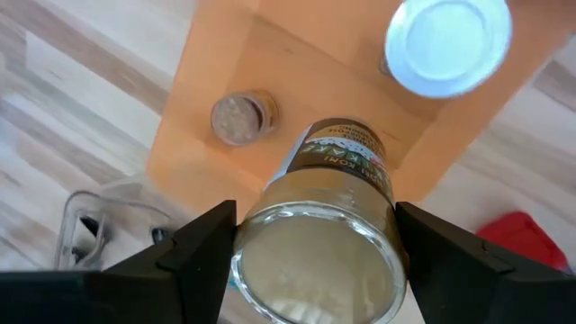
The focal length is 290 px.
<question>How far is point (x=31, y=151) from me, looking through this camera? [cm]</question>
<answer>38.9 cm.</answer>
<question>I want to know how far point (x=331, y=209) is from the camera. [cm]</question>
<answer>8.4 cm.</answer>
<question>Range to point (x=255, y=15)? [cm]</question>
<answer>24.3 cm.</answer>
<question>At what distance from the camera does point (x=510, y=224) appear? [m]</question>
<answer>0.214 m.</answer>
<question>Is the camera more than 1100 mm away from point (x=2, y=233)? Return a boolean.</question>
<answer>False</answer>
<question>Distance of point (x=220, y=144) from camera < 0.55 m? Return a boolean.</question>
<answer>True</answer>
